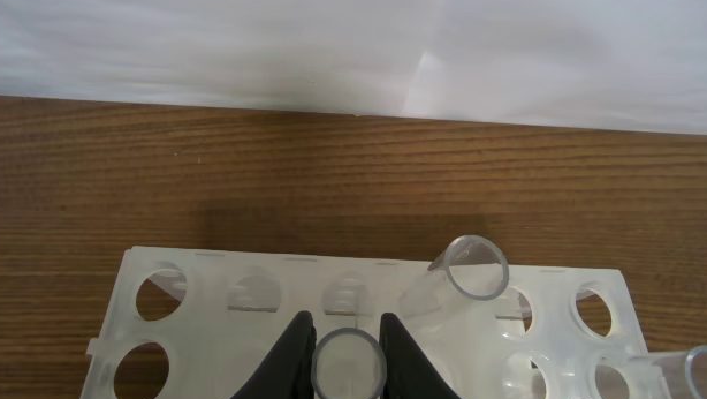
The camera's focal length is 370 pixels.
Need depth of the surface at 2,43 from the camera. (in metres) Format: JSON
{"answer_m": 0.225}
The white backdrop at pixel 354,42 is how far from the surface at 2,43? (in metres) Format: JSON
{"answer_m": 0.217}
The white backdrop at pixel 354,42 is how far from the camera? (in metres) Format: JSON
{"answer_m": 0.224}
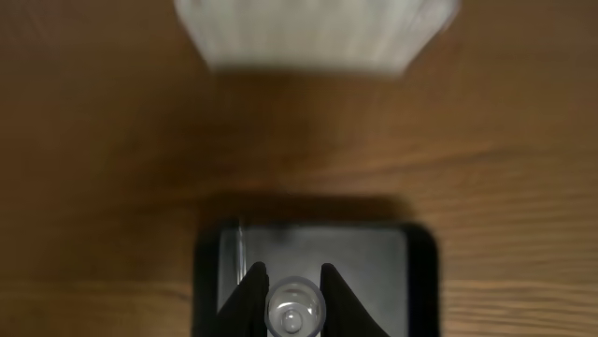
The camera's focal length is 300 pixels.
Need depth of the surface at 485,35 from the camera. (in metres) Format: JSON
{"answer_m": 0.305}
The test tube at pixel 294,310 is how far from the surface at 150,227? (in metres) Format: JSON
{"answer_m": 0.227}
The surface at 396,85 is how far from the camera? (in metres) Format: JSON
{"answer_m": 0.295}
